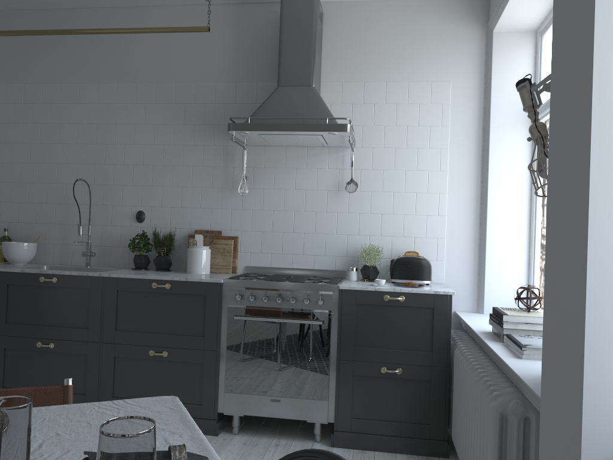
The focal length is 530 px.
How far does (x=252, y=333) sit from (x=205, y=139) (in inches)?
64.2

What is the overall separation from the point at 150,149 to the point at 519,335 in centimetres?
307

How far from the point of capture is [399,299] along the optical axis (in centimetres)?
336

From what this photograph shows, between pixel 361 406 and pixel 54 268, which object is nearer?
pixel 361 406

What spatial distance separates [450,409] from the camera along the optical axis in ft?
11.2

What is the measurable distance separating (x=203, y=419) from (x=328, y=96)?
250cm

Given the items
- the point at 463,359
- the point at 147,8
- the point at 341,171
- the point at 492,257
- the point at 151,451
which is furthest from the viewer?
the point at 147,8

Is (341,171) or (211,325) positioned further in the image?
(341,171)

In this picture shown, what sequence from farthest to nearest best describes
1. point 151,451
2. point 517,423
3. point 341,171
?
point 341,171, point 517,423, point 151,451

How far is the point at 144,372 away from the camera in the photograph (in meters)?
3.61

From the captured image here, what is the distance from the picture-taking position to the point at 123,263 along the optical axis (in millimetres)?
4295

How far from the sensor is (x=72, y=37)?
14.4 ft

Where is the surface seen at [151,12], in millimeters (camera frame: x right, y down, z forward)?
(-1259, -1763, 4301)

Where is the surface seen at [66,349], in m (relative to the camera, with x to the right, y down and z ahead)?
(-1.66, 0.83, 3.69)

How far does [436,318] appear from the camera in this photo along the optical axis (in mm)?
3328

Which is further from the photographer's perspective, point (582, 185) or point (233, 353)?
point (233, 353)

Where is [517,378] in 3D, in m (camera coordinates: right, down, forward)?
(0.88, 0.62, 2.22)

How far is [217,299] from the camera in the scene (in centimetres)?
354

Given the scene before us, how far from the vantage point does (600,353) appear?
1.33m

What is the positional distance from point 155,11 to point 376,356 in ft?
10.5

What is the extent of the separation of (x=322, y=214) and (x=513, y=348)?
6.24ft

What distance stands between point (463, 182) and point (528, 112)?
225 centimetres

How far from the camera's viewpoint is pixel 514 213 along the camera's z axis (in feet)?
12.4
